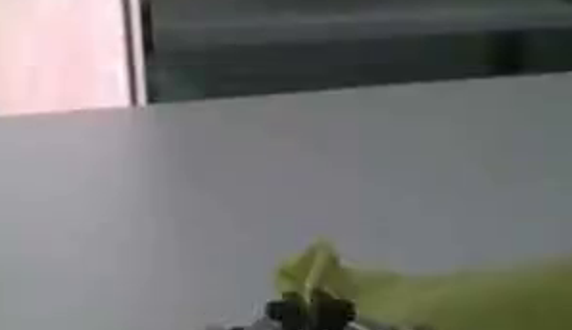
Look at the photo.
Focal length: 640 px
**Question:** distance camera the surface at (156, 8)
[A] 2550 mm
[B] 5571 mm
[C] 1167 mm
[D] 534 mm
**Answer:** C

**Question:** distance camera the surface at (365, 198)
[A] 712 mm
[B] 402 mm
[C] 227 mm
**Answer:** B

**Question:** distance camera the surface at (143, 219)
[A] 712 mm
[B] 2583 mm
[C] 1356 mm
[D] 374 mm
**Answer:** D

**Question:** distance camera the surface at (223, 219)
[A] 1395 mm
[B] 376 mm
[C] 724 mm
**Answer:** B

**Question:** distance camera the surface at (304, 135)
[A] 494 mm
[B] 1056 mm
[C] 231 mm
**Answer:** A

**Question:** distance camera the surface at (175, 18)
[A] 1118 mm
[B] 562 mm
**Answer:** A

